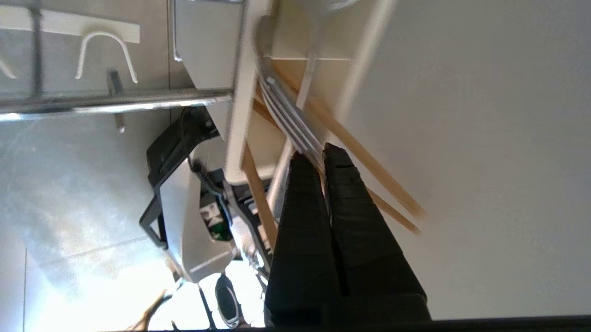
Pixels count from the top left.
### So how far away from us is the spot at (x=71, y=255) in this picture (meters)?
about 0.979 meters

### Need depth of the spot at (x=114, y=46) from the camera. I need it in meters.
about 0.601 meters

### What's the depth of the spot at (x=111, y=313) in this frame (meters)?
about 1.317 meters

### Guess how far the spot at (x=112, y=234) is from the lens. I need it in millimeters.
about 1009 millimeters

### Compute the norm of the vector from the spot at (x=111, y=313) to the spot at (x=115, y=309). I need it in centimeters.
about 3.5 centimeters

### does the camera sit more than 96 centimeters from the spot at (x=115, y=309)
yep

